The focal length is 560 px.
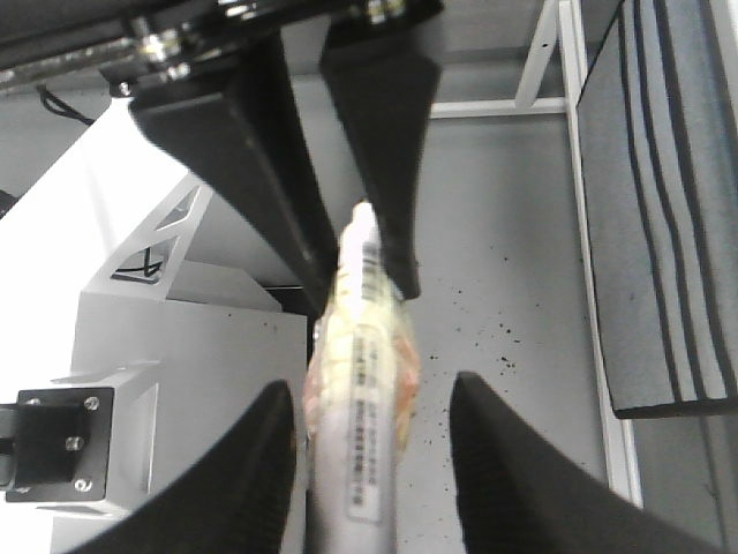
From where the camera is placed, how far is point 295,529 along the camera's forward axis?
85.8 cm

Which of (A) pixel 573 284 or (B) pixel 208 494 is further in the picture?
(A) pixel 573 284

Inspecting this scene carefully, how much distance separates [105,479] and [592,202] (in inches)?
22.49

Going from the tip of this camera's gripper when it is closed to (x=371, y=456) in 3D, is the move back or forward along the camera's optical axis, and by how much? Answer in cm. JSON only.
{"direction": "back", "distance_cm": 2.6}

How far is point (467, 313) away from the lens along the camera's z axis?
1127 millimetres

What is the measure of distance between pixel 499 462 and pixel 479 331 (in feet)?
3.453

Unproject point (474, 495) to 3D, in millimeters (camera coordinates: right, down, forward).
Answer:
(17, 40, 98)

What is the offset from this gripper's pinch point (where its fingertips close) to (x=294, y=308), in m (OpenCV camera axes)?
(-0.151, 0.051, 0.951)

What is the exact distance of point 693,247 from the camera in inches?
17.20

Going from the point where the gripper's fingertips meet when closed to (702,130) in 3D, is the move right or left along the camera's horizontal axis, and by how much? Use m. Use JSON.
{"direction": "right", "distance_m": 0.245}

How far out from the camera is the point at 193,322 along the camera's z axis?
64.9 centimetres

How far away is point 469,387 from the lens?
107 millimetres

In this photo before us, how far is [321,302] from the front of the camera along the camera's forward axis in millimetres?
137

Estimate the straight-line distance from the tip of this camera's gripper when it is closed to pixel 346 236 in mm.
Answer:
46

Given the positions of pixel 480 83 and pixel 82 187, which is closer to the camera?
pixel 82 187

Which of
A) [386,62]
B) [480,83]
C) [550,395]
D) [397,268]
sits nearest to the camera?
[386,62]

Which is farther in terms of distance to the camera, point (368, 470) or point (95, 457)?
point (95, 457)

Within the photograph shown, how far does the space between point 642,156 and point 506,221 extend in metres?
0.649

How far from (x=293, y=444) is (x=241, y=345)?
0.656 meters

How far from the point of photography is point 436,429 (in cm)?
107.2

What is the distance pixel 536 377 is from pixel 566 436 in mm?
116

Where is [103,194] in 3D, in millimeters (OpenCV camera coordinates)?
(-220, -57, 462)

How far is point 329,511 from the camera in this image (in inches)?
3.30

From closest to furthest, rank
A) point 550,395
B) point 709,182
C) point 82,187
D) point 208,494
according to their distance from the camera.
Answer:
point 208,494 → point 709,182 → point 82,187 → point 550,395

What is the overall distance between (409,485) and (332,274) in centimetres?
100.4

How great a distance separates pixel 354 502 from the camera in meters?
0.084

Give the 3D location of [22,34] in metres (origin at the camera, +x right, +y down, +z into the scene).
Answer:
(-0.065, -0.043, 0.105)
